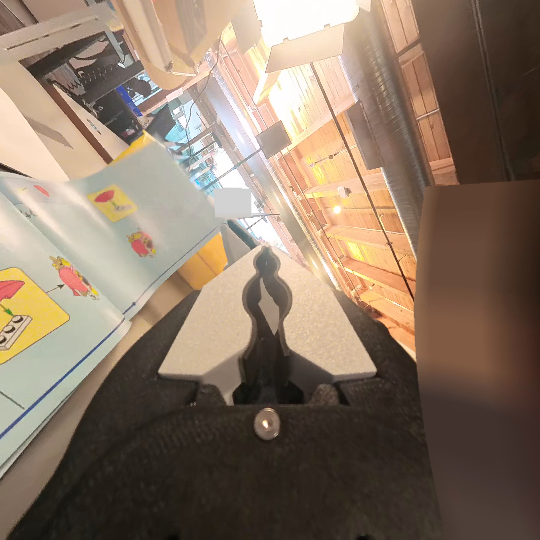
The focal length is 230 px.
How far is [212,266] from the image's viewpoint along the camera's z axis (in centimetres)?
40.2

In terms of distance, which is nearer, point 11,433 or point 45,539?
point 45,539

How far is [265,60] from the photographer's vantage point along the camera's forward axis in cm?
452.2

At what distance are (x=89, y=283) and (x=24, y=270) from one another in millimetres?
34

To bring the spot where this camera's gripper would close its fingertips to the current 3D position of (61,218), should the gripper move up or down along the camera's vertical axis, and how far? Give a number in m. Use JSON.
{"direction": "up", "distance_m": 0.025}

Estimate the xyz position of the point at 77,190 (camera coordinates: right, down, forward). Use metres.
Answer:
(-0.191, -0.079, 0.225)

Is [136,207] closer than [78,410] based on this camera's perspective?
No

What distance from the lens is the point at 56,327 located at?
10.8 centimetres

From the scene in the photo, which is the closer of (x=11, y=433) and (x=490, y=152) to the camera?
(x=11, y=433)

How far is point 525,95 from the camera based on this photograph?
1876 mm

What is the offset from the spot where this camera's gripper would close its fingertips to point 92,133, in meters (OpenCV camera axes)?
(-0.358, -0.261, 0.305)

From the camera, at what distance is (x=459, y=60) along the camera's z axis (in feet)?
5.674

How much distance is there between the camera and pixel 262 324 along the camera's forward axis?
6.85 inches

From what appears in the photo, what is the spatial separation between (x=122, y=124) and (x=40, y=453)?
4.306 metres

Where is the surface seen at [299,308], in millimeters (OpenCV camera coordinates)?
(11, 15, 86)

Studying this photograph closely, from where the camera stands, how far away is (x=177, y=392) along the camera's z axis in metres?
0.060

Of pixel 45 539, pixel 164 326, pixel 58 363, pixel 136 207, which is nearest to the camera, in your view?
pixel 45 539

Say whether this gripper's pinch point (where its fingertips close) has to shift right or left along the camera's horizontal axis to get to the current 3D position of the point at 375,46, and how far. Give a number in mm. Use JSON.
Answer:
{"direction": "right", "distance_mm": 865}

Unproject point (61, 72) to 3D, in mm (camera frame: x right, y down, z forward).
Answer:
(-2708, -2562, 2942)

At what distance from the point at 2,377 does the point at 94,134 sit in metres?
0.563

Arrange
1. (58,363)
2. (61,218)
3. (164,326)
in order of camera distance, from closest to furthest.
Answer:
(164,326) < (58,363) < (61,218)

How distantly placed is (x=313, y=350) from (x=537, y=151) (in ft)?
9.844

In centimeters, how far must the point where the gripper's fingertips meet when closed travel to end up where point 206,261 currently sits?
26.8

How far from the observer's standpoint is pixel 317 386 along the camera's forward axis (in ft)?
0.221

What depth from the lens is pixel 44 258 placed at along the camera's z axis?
12.1 cm

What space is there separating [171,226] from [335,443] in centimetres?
25.2

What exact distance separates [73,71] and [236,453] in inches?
188.63
